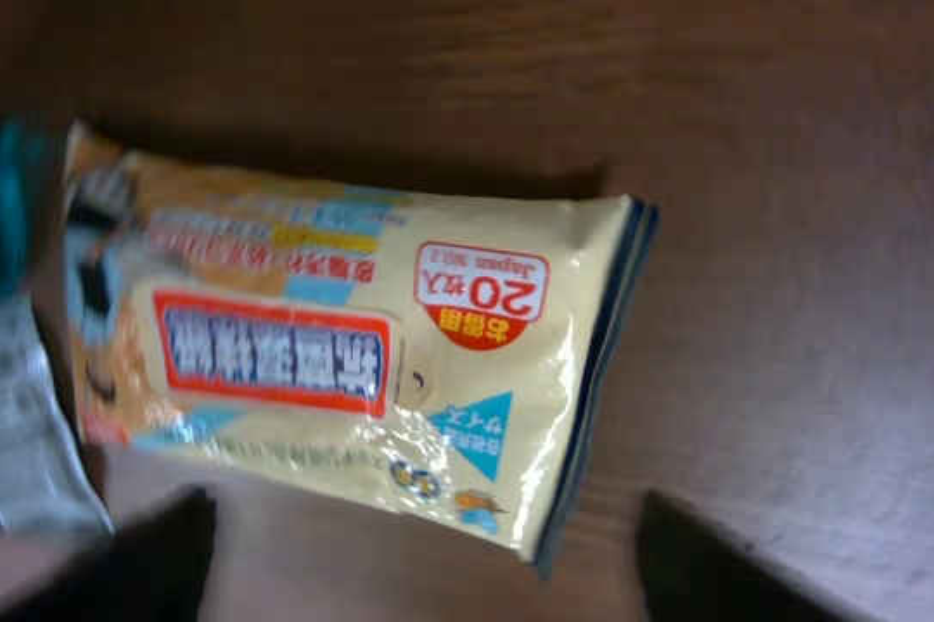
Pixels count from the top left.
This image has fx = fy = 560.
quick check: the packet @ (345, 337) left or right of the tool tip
left
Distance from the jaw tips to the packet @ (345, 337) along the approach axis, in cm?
8.8 centimetres
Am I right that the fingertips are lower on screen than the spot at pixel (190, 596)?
no
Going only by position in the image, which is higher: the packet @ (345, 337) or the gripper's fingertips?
the packet @ (345, 337)
